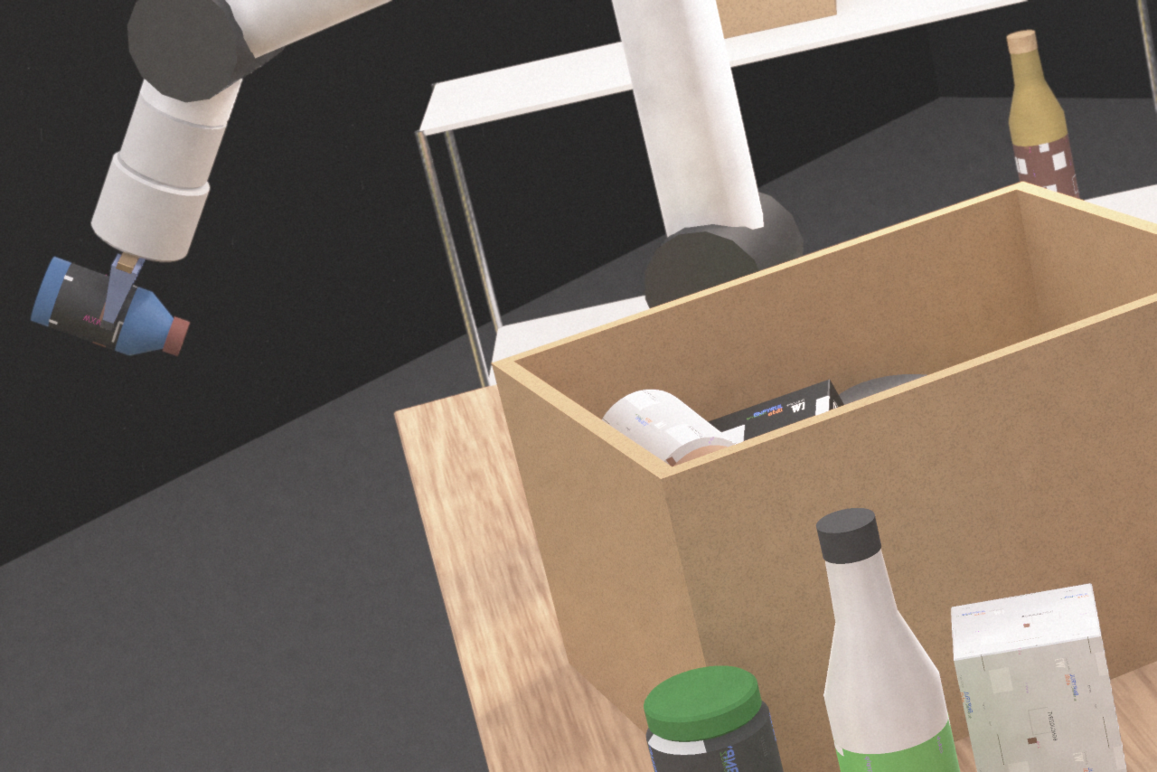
1. Is the jar located at (710,723) less than 2 m from the camera? Return JSON.
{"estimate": true}
2. Distance of the jar located at (710,723) relative to pixel (1000,602), in meters? A rough figure will do. Return JSON.
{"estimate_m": 0.2}
3. What's the distance to pixel (728,25) from the camera position, in meters? A rough figure will do. Return JSON.
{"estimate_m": 3.0}
